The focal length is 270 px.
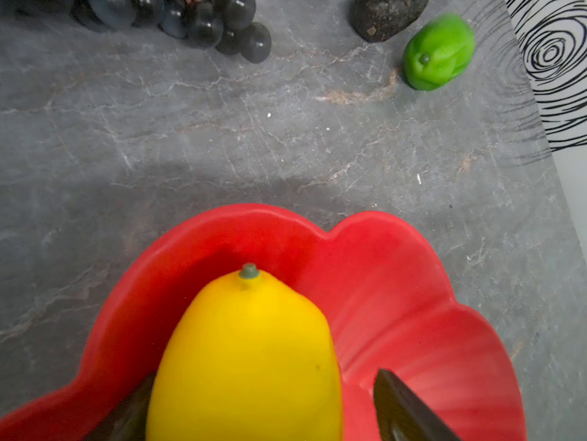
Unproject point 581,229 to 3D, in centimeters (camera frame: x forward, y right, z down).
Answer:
(45.9, 44.4, 1.3)

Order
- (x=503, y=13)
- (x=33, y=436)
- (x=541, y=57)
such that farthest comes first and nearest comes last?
(x=541, y=57) > (x=503, y=13) > (x=33, y=436)

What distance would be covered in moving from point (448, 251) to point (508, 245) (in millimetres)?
111

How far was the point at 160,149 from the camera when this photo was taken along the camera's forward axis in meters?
0.13

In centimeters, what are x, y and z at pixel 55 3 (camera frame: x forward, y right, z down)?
(9.4, -8.7, -7.4)

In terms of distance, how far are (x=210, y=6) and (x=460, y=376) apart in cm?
22.3

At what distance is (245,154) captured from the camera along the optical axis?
6.16 inches

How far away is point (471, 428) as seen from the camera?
15.7 centimetres

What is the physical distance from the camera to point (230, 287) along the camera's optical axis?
0.268ft

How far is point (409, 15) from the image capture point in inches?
8.81

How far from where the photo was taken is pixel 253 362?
70 millimetres

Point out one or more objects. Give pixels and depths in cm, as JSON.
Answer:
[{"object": "fruit bowl", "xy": [412, 316], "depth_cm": 15.4}]

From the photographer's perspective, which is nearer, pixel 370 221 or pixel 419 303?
pixel 370 221

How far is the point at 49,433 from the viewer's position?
2.34 inches

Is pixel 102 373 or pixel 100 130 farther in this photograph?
pixel 100 130

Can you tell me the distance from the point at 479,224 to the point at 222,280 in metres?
0.28

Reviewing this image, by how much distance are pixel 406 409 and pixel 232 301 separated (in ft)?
0.18

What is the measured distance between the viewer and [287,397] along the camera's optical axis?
70 millimetres
